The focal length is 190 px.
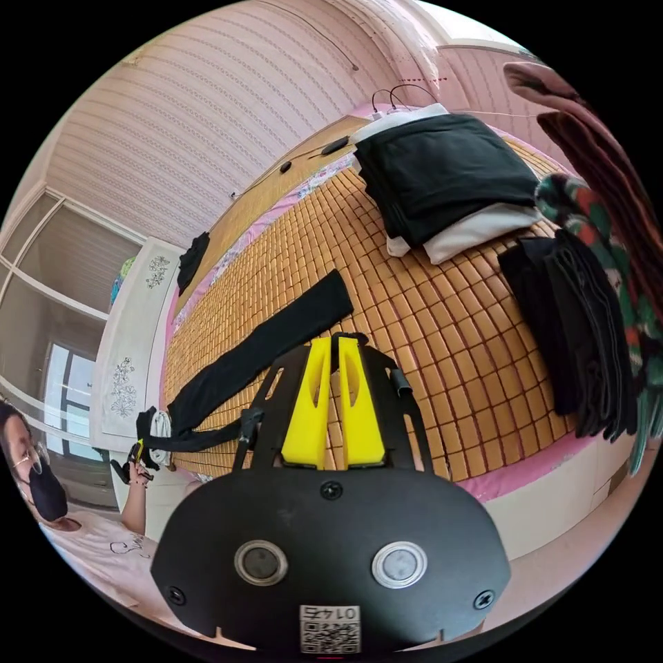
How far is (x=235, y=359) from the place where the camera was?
0.47 meters

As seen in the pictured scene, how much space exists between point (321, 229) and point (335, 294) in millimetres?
216

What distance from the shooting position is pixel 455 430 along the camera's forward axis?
0.19 m

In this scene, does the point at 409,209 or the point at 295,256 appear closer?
the point at 409,209

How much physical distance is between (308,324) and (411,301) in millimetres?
185

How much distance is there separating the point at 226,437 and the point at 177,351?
0.76 meters

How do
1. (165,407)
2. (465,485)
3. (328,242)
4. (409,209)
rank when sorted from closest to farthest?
(465,485)
(409,209)
(328,242)
(165,407)

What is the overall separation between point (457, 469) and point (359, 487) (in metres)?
0.22

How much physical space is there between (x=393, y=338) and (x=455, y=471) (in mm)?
193

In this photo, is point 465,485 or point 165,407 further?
point 165,407

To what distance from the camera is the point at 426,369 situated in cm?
22.9

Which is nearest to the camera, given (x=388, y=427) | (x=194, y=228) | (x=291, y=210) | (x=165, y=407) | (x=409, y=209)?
(x=388, y=427)

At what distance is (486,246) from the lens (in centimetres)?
21.1

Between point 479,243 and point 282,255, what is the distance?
45.9 cm

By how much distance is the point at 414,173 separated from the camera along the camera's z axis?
0.21m

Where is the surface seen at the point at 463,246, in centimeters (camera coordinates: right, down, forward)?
(18.4, -13.0, 21.6)

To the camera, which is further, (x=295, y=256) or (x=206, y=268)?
(x=206, y=268)

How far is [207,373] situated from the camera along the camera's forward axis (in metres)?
0.51

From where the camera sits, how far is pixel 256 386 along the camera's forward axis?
1.313ft

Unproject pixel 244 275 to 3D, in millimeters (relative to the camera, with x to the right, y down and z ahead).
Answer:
(-295, -215, 593)

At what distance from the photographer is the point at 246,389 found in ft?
1.38

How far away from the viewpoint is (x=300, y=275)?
0.42m

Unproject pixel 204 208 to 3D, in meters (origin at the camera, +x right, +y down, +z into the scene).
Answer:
(-1.091, -1.112, 1.206)
